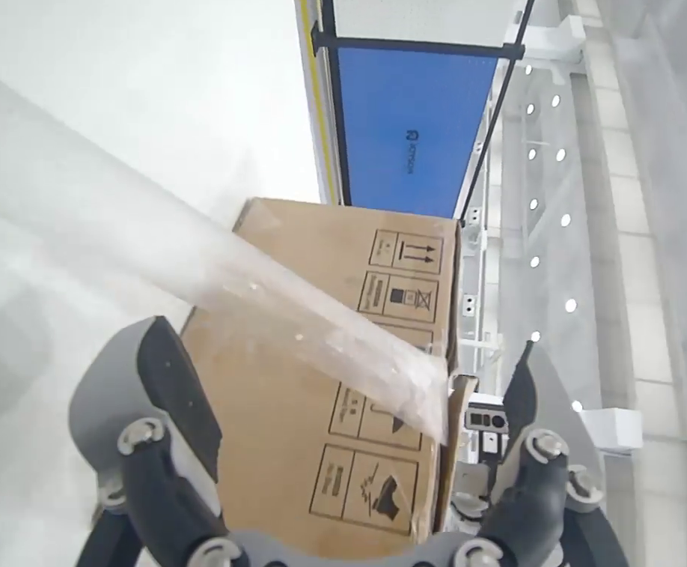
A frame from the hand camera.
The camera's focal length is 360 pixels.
The point at (183, 38) is further than the point at (183, 532) by how much? A rough figure will do. Answer in a sentence. The depth of the point at (183, 38) minus the depth of the point at (183, 532) comes out to 15 centimetres.
The box near (401, 263) or the point at (327, 93), farther from camera? Answer in a sentence. Comparing how far the box near (401, 263) and the point at (327, 93) are from the camera, the farther is the point at (327, 93).
Answer this for the image: the point at (635, 49) closer to the camera than the point at (42, 479)? no
Please tell me the depth of the point at (88, 7) as seen from the camera. A rough figure will do. Answer in a sentence. Seen from the camera, the point at (88, 7) lies at a depth of 15 centimetres.
what is distance of the point at (483, 55) to the camera
A rough figure will do. Answer in a sentence. The distance between the camera and the point at (483, 55) comes out to 202 centimetres.
In the actual world, the point at (483, 55) is how far from the box near (401, 263)? A rough figure will do. Answer in a sentence. The distance separating the point at (483, 55) and the box near (401, 263) is roughly 227 centimetres.
